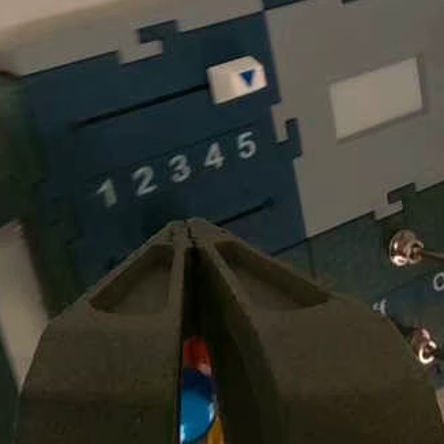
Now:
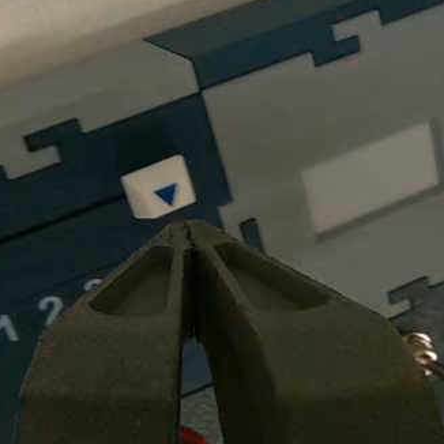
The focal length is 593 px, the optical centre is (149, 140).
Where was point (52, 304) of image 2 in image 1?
[144, 174]
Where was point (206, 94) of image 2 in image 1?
[268, 14]
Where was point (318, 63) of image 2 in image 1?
[344, 0]
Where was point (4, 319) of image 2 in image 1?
[107, 183]
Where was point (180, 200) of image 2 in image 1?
[256, 84]
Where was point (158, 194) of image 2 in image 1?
[242, 75]
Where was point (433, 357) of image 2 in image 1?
[422, 246]
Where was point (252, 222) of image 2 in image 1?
[294, 122]
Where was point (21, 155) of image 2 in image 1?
[133, 45]
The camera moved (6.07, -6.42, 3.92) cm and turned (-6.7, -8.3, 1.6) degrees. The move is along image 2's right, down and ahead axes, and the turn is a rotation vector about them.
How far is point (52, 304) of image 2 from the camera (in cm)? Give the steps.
Same point in image 1: (144, 174)
Lens distortion: small
With the camera's turn undone = (144, 174) rotated by (6.7, 8.3, -1.6) degrees = (230, 103)
Shift in y = 103 − 304 = -201 px
Pixels from centre = 103 − 140 = -37 px
Depth = (focal length × move down − pixels from centre × move ahead) ÷ shift = (593 × (-6.42) − (-37) × 3.92) ÷ (-201) = (-3807.06 − (-145.04)) ÷ (-201) = -3662.02 ÷ (-201) = 18.2 cm
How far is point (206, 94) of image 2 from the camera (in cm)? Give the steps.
Same point in image 1: (268, 14)
Lens distortion: small
With the camera's turn undone = (268, 14) rotated by (6.7, 8.3, -1.6) degrees = (362, -73)
Shift in y = -73 − 94 = -167 px
Pixels from centre = -73 − 140 = -213 px
Depth = (focal length × move down − pixels from centre × move ahead) ÷ shift = (593 × (-6.42) − (-213) × 3.92) ÷ (-167) = (-3807.06 − (-834.96)) ÷ (-167) = -2972.1 ÷ (-167) = 17.8 cm
